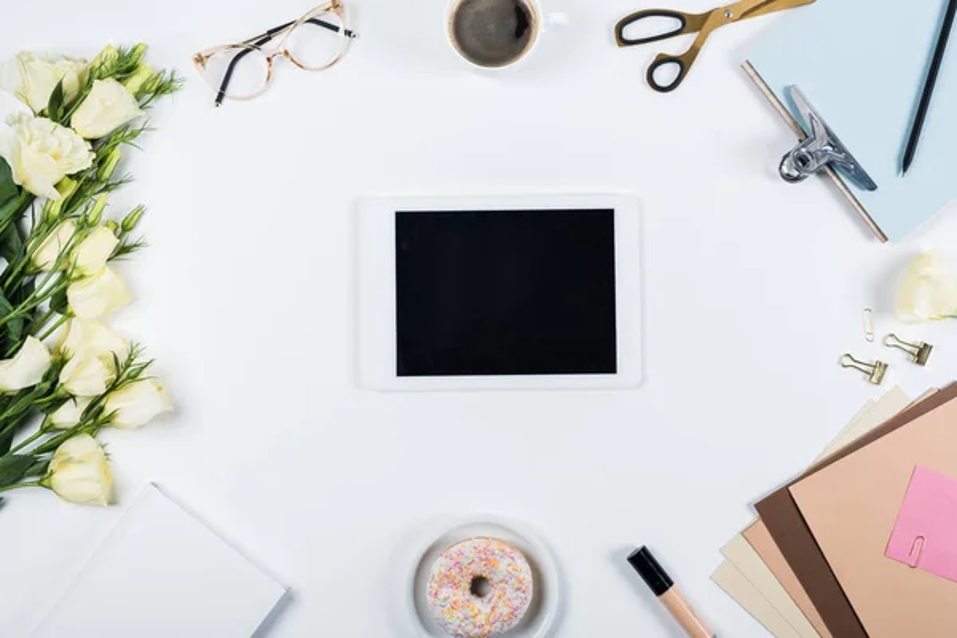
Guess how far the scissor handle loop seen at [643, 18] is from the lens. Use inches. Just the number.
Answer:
37.2
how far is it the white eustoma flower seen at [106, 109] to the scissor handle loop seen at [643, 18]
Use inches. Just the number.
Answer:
15.4
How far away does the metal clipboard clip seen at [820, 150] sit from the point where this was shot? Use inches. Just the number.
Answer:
36.1
